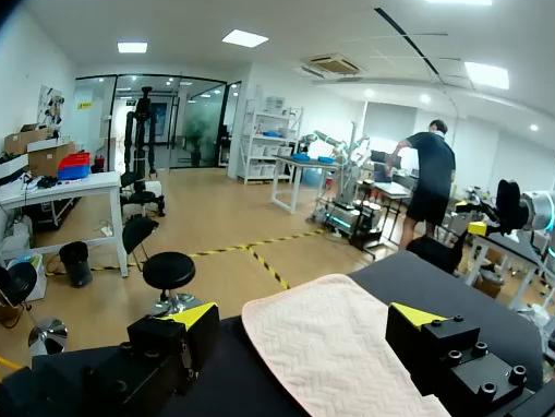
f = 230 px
Question: Give a pixel on the towel, and its distance along the optical axis in metres. It may not be in the frame, in which case answer 'none'.
Answer: (347, 374), 0.29 meters

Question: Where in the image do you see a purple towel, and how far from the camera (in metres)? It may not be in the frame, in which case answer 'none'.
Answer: none

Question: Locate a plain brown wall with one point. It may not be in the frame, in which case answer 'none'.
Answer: none

